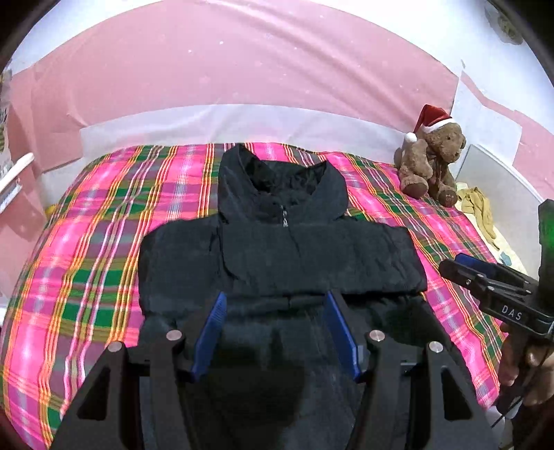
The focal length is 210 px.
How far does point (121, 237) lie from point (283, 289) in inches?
12.77

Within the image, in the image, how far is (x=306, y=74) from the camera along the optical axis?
1.850 ft

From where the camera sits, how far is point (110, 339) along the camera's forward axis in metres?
0.200

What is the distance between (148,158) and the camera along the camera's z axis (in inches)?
22.04

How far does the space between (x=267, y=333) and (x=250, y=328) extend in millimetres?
21

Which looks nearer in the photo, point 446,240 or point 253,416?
point 253,416

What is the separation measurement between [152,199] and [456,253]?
84.1cm

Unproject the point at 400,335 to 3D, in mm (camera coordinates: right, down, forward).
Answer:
(185, 147, 245)

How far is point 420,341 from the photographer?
235 mm

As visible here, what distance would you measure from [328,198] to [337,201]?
0.063ft

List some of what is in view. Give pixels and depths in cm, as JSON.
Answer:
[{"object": "pink plaid blanket", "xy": [93, 262], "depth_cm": 27.9}, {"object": "black jacket", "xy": [277, 256], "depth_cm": 29.4}]

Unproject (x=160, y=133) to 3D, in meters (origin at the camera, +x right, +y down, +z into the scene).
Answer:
(-0.401, -0.359, 0.611)

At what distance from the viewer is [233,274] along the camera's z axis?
0.875 ft

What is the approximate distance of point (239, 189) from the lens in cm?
40.6

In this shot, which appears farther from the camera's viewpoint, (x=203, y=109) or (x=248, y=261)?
(x=203, y=109)

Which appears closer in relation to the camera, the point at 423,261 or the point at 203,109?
the point at 423,261

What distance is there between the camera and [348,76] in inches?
22.57

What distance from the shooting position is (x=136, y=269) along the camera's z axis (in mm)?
297
